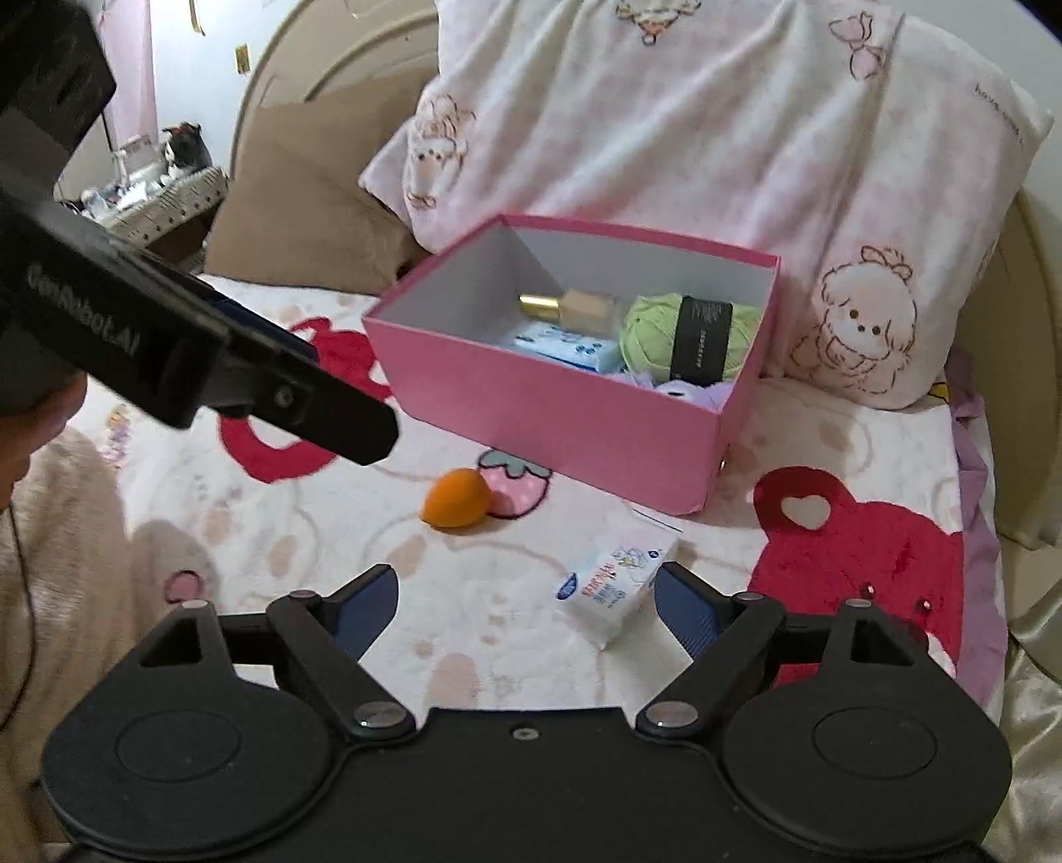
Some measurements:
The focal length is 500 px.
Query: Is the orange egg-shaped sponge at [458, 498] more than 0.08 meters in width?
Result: no
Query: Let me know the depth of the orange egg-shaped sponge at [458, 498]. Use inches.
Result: approx. 13.4 inches
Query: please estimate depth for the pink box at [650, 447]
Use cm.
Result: approx. 29.5 centimeters
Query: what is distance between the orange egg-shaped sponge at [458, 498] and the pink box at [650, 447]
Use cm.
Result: approx. 13.4 centimeters
